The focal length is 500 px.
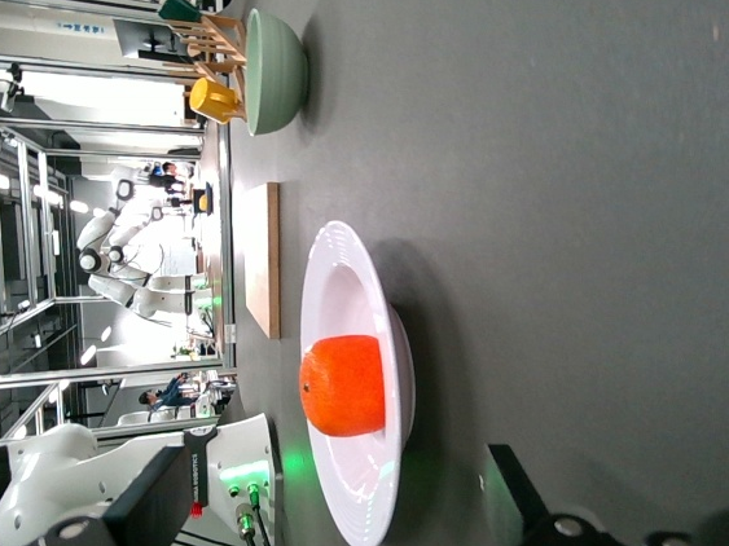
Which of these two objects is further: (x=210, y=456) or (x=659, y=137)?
(x=210, y=456)

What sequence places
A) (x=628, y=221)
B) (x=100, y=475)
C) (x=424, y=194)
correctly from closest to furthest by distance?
1. (x=628, y=221)
2. (x=424, y=194)
3. (x=100, y=475)

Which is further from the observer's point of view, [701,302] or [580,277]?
[580,277]

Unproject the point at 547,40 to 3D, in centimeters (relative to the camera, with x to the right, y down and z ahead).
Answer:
(7.0, -8.9, 19.2)

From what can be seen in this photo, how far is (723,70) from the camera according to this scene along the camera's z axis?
0.131m

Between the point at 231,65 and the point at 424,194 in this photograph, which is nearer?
the point at 424,194

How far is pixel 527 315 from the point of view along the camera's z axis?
206mm

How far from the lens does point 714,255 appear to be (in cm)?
13.3

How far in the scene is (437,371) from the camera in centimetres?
28.1

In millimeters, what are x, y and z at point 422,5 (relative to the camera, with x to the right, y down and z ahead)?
(33, -153, 289)

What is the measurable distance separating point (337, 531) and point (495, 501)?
16.21 inches

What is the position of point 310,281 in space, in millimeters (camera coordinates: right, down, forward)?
(-45, 7, 413)

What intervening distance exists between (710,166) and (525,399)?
11.2cm

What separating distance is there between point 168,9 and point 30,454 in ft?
3.003

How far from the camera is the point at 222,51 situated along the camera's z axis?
973mm

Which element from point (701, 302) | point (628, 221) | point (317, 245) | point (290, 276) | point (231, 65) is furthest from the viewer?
point (231, 65)

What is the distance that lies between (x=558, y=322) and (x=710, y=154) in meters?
0.077

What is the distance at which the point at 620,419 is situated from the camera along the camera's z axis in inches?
6.37

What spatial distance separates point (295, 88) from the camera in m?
0.540

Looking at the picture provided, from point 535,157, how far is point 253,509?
2.531 ft

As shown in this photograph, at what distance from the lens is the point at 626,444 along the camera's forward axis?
0.160 m

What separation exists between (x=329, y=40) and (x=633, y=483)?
17.34 inches

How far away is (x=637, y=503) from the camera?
0.155 metres
